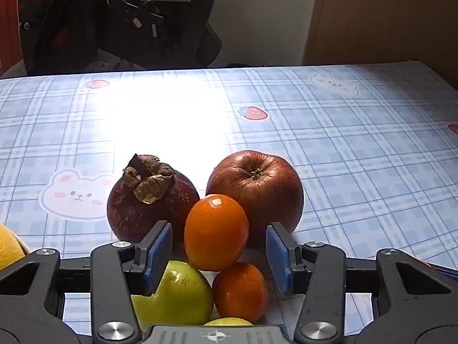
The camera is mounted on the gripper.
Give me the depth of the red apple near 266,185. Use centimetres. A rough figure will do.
about 21 cm
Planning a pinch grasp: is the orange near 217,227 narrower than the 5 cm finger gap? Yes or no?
yes
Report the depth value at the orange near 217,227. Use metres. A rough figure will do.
about 0.18 m
